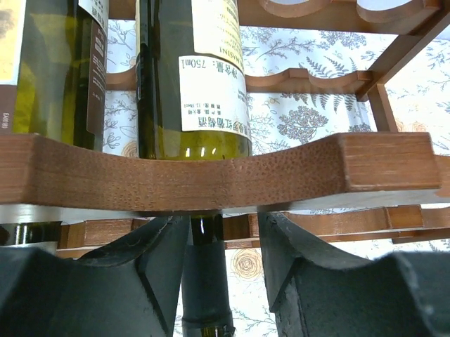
Viewing this photo on a small screen that starts at the top and scrolls down, which of the scalloped rail at 53,180 or the bottle at 52,38 comes into view last?
Answer: The scalloped rail
If y counts upward from the bottom of the image, does min(y of the scalloped rail at 53,180, y of the bottle at 52,38) equal the y of the scalloped rail at 53,180?
Answer: Yes
